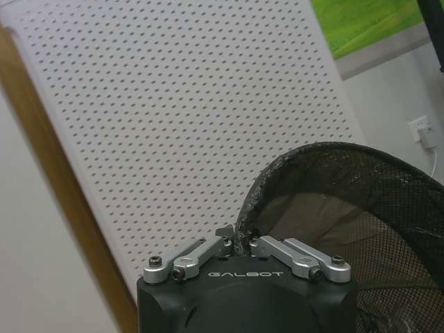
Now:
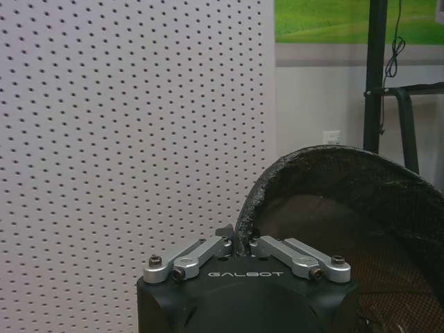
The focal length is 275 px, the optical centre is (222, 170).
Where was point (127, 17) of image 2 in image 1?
[233, 123]
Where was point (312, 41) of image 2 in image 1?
[364, 45]
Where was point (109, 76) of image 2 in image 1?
[234, 169]
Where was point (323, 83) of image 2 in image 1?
[390, 77]
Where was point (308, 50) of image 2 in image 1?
[363, 55]
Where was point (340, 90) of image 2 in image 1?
[412, 76]
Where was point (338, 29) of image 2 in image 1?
[386, 22]
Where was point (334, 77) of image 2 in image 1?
[400, 66]
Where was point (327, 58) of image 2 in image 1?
[385, 53]
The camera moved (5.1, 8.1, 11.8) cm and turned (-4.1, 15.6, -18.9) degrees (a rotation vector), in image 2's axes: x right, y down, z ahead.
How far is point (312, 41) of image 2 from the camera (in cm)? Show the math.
Same point in image 1: (364, 45)
Lens distortion: small
Corrected for the turn = (364, 45) rotated by (4.1, -15.6, 18.9) degrees = (315, 74)
Parallax in y = 74 − 41 = 33 px
Pixels from centre = 74 − 170 = -96 px
Depth = (focal length × move down − pixels from centre × move ahead) / parallax = (275 × 8.1 − (-96) × 11.8) / 33 = (2227.5 − (-1132.8)) / 33 = 3360.3 / 33 = 101.8 cm
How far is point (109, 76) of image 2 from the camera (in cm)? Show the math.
Same point in image 1: (234, 169)
Lens distortion: small
Corrected for the turn = (234, 169) rotated by (4.1, -15.6, 18.9) degrees = (162, 141)
Parallax in y = 141 − 76 = 65 px
Pixels from centre = 141 − 170 = -29 px
Depth = (focal length × move down − pixels from centre × move ahead) / parallax = (275 × 8.1 − (-29) × 11.8) / 65 = (2227.5 − (-342.2)) / 65 = 2569.7 / 65 = 39.5 cm
